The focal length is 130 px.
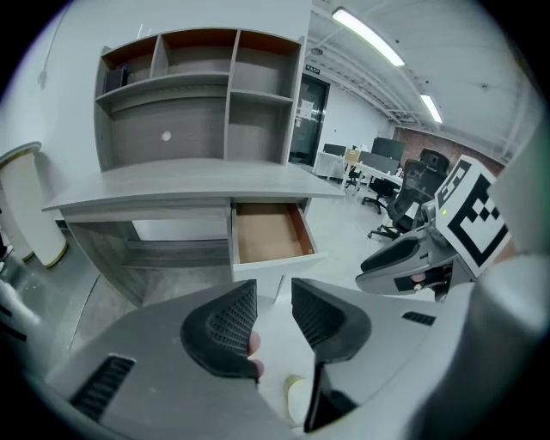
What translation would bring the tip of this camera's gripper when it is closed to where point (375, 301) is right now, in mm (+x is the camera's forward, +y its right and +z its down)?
(-51, 53, -4)

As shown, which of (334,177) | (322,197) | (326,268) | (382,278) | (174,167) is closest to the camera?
(382,278)

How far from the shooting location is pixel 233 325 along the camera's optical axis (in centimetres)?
8.0

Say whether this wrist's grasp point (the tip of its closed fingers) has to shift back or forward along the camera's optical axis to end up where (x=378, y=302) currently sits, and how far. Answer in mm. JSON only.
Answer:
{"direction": "back", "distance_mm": 53}

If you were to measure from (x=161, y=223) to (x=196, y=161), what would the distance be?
37.8cm

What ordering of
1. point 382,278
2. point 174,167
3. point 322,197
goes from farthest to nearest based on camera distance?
point 174,167 > point 322,197 > point 382,278

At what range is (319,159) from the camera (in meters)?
3.258

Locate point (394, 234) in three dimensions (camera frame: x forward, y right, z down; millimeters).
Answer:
(1275, 1495, 191)

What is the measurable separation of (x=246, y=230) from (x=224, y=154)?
323mm

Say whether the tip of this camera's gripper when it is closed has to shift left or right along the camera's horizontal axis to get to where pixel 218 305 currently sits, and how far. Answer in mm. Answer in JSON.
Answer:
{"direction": "left", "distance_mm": 43}

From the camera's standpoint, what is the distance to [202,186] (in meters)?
0.232

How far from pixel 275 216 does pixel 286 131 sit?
0.384 m

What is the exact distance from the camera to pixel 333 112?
2.675 m

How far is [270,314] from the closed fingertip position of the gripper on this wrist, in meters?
0.718

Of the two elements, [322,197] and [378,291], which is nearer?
[378,291]

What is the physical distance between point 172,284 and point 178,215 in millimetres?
735

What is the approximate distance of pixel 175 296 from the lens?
60.9cm

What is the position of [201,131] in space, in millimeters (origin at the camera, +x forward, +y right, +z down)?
(471, -325, -392)

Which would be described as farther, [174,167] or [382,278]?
[174,167]

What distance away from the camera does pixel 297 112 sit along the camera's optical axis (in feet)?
8.653

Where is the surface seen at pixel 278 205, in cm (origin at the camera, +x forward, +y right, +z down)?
(42.0, 1.1, -4.3)

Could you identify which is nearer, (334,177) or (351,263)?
(351,263)

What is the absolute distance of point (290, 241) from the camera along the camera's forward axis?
0.355 m

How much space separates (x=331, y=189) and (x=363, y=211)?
2204 millimetres

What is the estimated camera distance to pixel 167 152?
0.468 meters

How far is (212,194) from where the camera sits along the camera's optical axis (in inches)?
8.75

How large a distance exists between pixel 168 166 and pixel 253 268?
445mm
